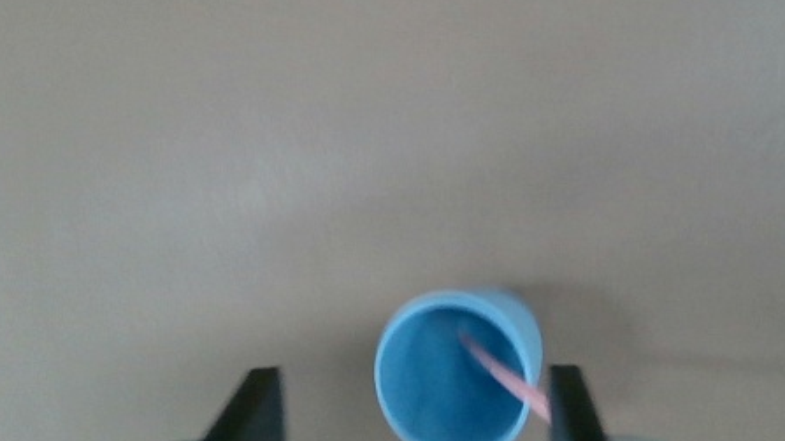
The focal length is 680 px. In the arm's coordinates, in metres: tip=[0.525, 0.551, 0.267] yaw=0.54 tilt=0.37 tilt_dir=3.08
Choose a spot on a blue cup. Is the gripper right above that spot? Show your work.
Blue cup: pixel (445, 406)
Where the gripper would land: (568, 279)
Offset right in the picture ≈ -0.061 m
Offset up in the picture ≈ -0.063 m
Picture right, in the arm's axes = (cos(yaw), sin(yaw)) = (cos(0.54), sin(0.54)) = (0.858, 0.514)
Picture up, in the arm's axes = (-sin(yaw), cos(yaw)) = (-0.514, 0.858)
Move = offset right · picture right + offset up · picture up = -0.061 · (0.858, 0.514) + (-0.063) · (-0.514, 0.858) = (-0.020, -0.085) m
New position = tip + move = (0.525, 0.551) + (-0.020, -0.085) = (0.505, 0.466) m
Distance to move = √((-0.020)² + (-0.085)²) = 0.087 m
Lined up (within 0.02 m)? 0.087 ≥ 0.02, so no
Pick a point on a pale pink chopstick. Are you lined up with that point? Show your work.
Pale pink chopstick: pixel (522, 390)
Where the gripper would land: (568, 279)
Offset right in the picture ≈ -0.009 m
Offset up in the picture ≈ -0.041 m
Picture right, in the arm's axes = (cos(yaw), sin(yaw)) = (cos(0.54), sin(0.54)) = (0.858, 0.514)
Picture up, in the arm's axes = (-sin(yaw), cos(yaw)) = (-0.514, 0.858)
Move = offset right · picture right + offset up · picture up = -0.009 · (0.858, 0.514) + (-0.041) · (-0.514, 0.858) = (0.013, -0.040) m
New position = tip + move = (0.525, 0.551) + (0.013, -0.040) = (0.538, 0.511) m
Distance to move = √(0.013² + (-0.040)²) = 0.042 m
Lined up (within 0.02 m)? 0.042 ≥ 0.02, so no
